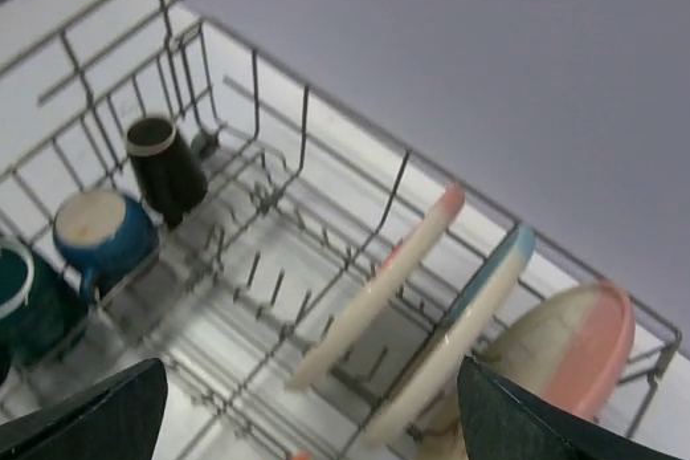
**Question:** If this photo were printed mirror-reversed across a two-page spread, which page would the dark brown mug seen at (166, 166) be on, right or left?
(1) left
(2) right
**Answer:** (2)

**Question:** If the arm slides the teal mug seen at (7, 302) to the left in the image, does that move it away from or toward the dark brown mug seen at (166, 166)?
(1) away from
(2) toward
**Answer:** (1)

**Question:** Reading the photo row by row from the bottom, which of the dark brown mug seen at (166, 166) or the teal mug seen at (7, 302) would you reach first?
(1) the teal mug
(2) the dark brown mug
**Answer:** (1)

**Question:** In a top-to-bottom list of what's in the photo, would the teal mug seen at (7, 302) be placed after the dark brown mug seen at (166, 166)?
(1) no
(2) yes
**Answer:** (2)

